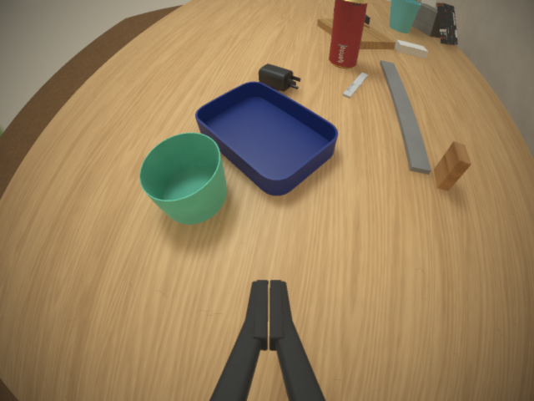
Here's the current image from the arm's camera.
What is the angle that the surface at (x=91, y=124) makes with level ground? Around 0°
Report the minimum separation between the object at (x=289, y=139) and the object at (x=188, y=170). Around 0.7 inches
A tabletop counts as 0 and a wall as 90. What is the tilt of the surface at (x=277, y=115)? Around 0°
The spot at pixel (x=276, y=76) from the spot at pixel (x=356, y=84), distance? Around 5.2 inches
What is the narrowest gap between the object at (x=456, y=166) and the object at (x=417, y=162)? Around 0.4 inches
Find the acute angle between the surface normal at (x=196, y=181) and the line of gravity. Around 0°
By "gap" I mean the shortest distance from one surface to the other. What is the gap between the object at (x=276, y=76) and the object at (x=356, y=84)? Around 2.6 inches
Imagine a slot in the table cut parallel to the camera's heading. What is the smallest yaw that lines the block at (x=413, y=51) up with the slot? Around 82°
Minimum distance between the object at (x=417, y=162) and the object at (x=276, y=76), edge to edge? Around 5.9 inches
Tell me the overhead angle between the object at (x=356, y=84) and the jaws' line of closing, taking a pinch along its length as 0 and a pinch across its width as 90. Around 55°
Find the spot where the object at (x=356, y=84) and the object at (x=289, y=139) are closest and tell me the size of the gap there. Around 3.8 inches
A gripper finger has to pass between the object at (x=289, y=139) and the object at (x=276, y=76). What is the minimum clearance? Around 1.0 inches
